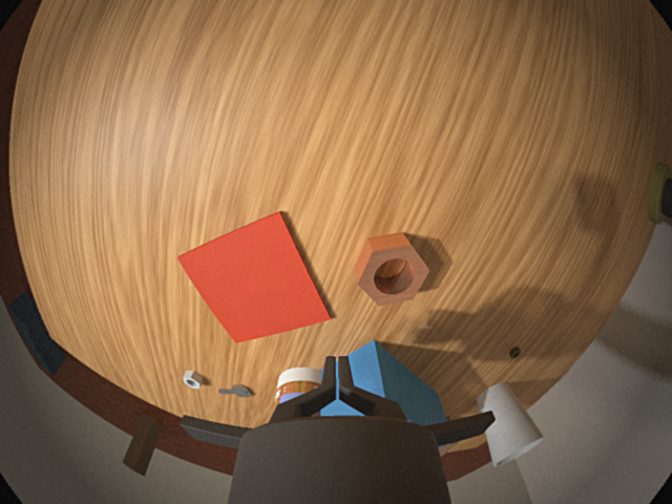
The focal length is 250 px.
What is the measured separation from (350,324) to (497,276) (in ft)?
0.408

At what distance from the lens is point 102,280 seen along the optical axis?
0.166 metres

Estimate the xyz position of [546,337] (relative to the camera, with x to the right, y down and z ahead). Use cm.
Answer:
(25.4, 10.3, 21.3)

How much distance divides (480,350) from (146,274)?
12.34 inches

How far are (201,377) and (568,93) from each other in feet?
1.401

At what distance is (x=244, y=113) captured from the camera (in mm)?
120

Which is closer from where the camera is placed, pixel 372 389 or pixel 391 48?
pixel 391 48

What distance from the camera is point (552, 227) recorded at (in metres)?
0.153

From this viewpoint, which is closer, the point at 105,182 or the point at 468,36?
the point at 468,36

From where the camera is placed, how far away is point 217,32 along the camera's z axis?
95mm

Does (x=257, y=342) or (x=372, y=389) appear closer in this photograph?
(x=372, y=389)

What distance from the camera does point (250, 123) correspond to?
0.402ft

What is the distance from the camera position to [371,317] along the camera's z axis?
0.182 metres

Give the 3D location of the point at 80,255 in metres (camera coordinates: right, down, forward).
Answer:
(-0.252, 0.004, 0.154)

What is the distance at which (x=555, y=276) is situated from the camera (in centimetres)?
17.5

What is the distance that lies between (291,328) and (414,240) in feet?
0.356

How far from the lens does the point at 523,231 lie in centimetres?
15.4

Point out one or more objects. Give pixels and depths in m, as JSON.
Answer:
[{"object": "nut", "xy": [397, 282], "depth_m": 0.158}, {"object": "tile", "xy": [256, 280], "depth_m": 0.162}, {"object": "cup", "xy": [507, 424], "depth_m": 0.188}, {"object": "key", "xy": [237, 391], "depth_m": 0.221}]
